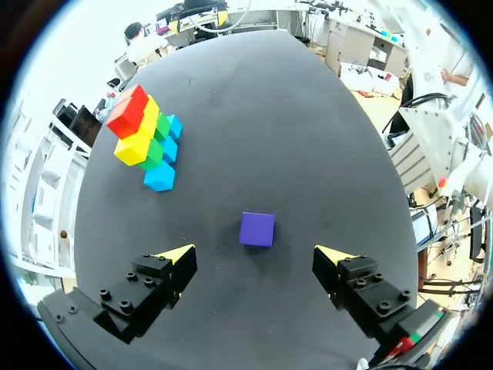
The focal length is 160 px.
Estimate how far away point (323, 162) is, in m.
0.195
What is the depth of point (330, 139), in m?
0.207
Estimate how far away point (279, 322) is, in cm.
13.2
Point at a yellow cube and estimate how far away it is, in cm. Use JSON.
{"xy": [131, 150], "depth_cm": 13.1}
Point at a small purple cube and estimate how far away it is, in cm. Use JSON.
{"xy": [257, 225], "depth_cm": 14.6}
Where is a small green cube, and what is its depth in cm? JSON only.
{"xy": [152, 161], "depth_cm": 16.7}
